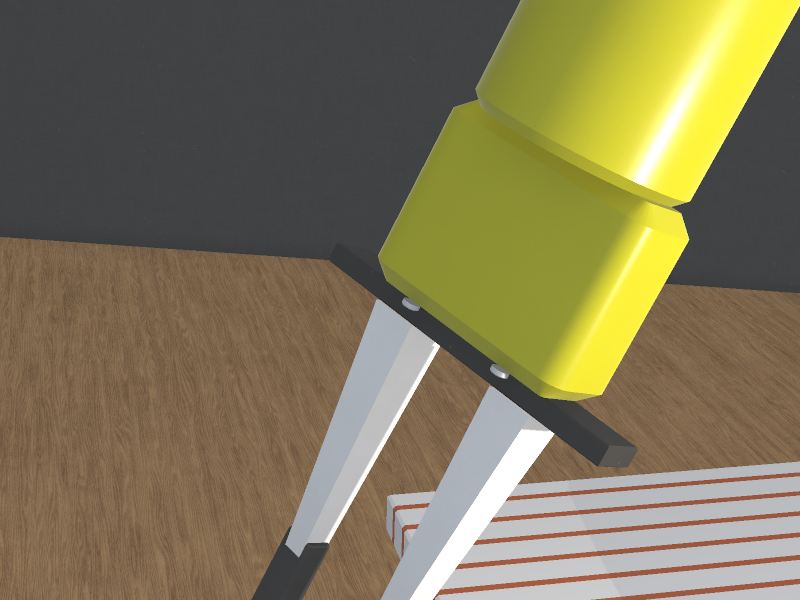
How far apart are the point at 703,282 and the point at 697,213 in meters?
0.204

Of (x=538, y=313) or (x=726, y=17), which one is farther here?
(x=538, y=313)

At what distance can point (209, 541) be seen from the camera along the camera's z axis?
2.696 m

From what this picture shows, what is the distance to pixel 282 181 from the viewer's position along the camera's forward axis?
13.873ft

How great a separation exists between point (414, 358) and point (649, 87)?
0.103m

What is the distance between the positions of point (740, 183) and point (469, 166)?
3.791 meters

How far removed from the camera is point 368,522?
278.1 cm

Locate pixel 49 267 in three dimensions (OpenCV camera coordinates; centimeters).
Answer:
(-99.7, -9.2, 415.7)

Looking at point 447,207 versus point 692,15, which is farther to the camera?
point 447,207

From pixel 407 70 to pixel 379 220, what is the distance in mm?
445

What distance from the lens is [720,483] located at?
1.072 metres

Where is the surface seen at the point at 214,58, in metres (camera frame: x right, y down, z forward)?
(-0.525, -0.684, 4.137)

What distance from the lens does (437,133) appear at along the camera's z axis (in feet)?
13.504

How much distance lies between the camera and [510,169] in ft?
1.200

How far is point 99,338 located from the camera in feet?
11.964

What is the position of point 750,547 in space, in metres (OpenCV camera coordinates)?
(0.236, 0.167, 0.983)

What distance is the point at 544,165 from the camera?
1.179 feet

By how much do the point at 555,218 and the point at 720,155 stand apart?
3.781m

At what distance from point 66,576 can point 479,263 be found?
233.3 cm

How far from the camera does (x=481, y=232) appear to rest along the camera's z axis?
0.369 meters
